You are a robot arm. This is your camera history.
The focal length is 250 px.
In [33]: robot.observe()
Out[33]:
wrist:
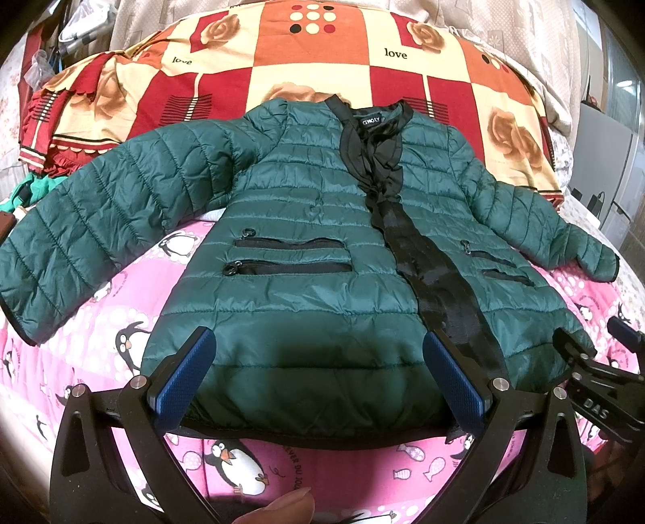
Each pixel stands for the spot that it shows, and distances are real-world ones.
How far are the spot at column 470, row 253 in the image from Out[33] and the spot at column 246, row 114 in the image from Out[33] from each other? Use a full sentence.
The direct distance between the spot at column 470, row 253 in the image from Out[33] and the spot at column 246, row 114 in the image from Out[33] works out to 43.5 cm.
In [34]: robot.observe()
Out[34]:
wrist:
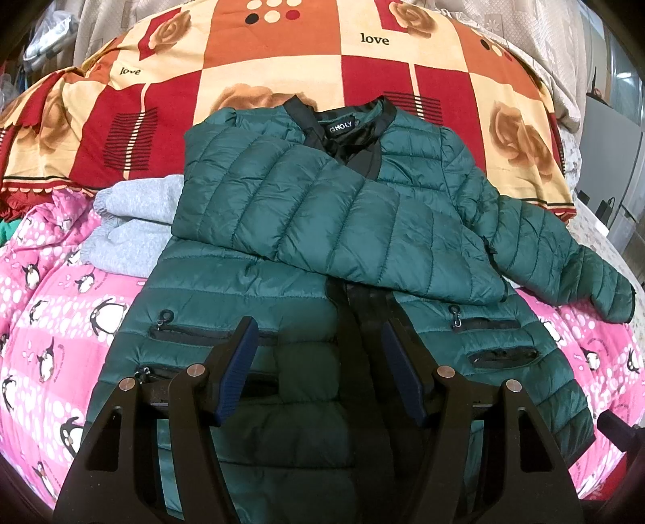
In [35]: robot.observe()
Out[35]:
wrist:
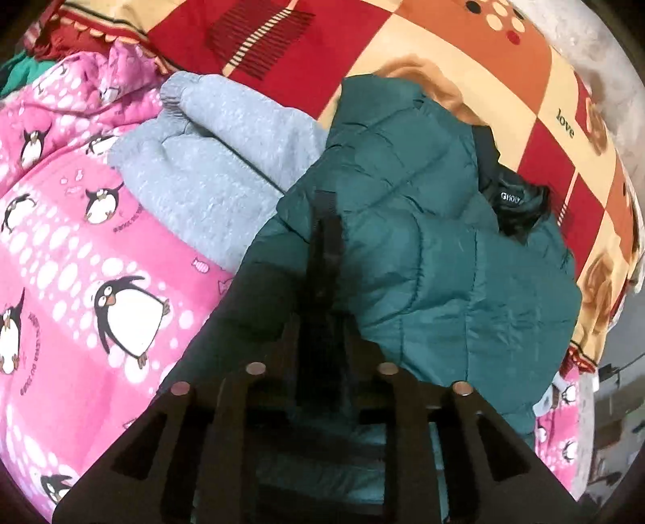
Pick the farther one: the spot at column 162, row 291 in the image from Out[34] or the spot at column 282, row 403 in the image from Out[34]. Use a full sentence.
Between the spot at column 162, row 291 in the image from Out[34] and the spot at column 282, row 403 in the image from Out[34], the one lying at greater depth is the spot at column 162, row 291 in the image from Out[34].
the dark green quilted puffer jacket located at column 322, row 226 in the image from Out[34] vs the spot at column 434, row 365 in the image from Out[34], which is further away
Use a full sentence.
Checking the dark green quilted puffer jacket located at column 322, row 226 in the image from Out[34] against the spot at column 434, row 365 in the image from Out[34], the farther from the camera turns out to be the dark green quilted puffer jacket located at column 322, row 226 in the image from Out[34].
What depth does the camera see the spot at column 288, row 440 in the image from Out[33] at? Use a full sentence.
Looking through the camera, the spot at column 288, row 440 in the image from Out[33] is about 11.1 cm away.
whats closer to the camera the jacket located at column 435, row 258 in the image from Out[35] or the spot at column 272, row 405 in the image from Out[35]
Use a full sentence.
Between the spot at column 272, row 405 in the image from Out[35] and the jacket located at column 435, row 258 in the image from Out[35], the nearer to the camera turns out to be the spot at column 272, row 405 in the image from Out[35].
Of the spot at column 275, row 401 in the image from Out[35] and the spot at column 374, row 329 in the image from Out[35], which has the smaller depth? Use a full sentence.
Out of the spot at column 275, row 401 in the image from Out[35] and the spot at column 374, row 329 in the image from Out[35], closest to the camera is the spot at column 275, row 401 in the image from Out[35].
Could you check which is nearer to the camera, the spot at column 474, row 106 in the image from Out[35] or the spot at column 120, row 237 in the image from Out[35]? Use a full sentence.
Between the spot at column 474, row 106 in the image from Out[35] and the spot at column 120, row 237 in the image from Out[35], the one closer to the camera is the spot at column 120, row 237 in the image from Out[35].
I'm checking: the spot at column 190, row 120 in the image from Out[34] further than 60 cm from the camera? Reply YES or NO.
NO
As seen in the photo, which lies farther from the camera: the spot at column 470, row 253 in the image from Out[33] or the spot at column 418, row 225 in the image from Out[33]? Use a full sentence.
When the spot at column 470, row 253 in the image from Out[33] and the spot at column 418, row 225 in the image from Out[33] are compared by camera distance, the farther is the spot at column 418, row 225 in the image from Out[33].
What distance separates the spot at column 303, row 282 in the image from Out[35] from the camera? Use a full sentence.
From the lens, the spot at column 303, row 282 in the image from Out[35] is about 15.6 cm away.
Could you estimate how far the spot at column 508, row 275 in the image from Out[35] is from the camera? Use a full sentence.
The spot at column 508, row 275 in the image from Out[35] lies at roughly 17.5 cm from the camera.
